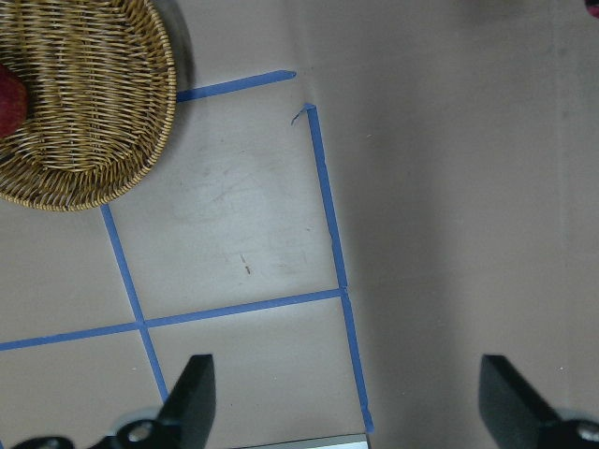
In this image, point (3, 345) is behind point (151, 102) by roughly 3.5 inches.
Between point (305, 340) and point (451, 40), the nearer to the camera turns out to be point (451, 40).
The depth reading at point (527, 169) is 17.2 inches.
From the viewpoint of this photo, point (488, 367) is 5.5 inches away.
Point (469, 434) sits 20.5 inches from the camera.
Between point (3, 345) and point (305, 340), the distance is 14.0 inches.
